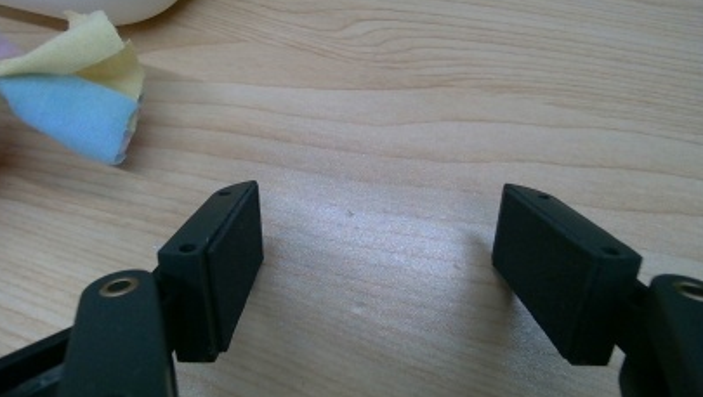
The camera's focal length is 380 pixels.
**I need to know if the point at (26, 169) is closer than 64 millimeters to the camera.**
no

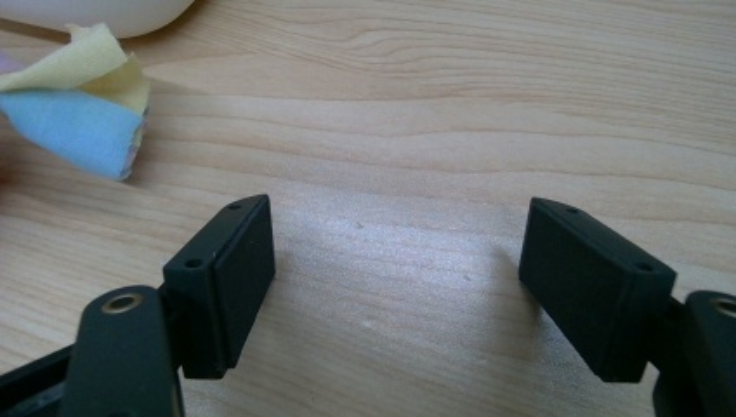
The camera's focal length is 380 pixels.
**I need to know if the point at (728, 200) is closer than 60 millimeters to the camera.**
no

